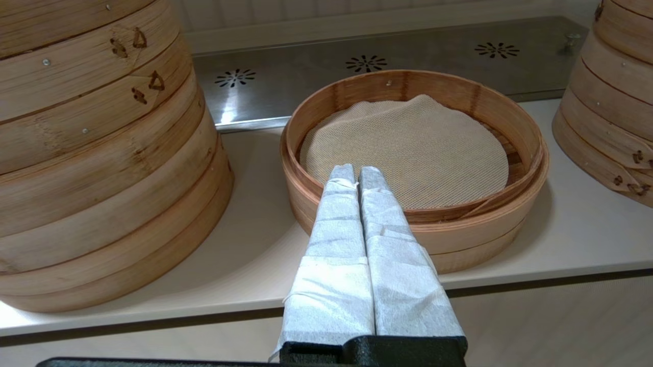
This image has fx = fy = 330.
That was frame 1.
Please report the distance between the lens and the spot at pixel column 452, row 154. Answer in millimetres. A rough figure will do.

about 353mm

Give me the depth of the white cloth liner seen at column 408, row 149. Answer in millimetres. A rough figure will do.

about 361mm

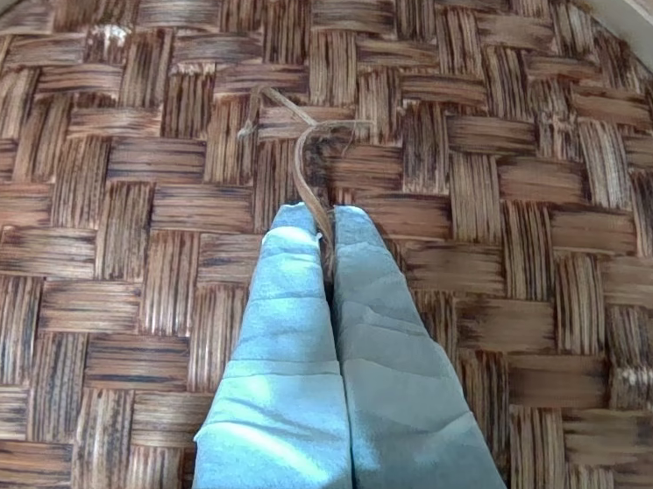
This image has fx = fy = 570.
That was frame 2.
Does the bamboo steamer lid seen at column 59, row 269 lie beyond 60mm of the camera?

yes

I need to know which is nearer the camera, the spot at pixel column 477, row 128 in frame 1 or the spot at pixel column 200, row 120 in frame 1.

the spot at pixel column 200, row 120 in frame 1

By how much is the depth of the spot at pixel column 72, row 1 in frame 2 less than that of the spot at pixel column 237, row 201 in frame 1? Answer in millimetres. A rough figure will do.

228mm

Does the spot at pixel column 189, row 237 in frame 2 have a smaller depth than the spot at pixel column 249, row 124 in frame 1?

yes

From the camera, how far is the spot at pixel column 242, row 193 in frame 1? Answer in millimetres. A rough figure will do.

about 403mm

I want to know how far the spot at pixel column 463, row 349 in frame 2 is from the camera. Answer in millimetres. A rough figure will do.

about 151mm

